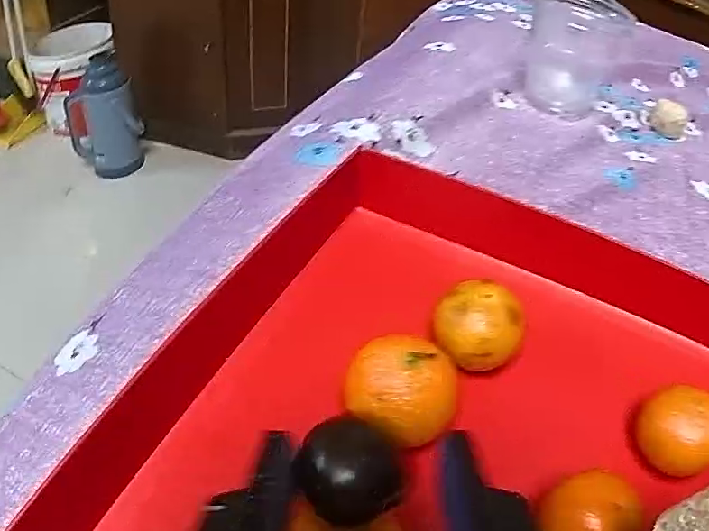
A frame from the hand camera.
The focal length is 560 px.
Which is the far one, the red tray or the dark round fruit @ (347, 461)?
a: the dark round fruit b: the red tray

b

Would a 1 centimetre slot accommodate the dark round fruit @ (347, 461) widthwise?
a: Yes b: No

b

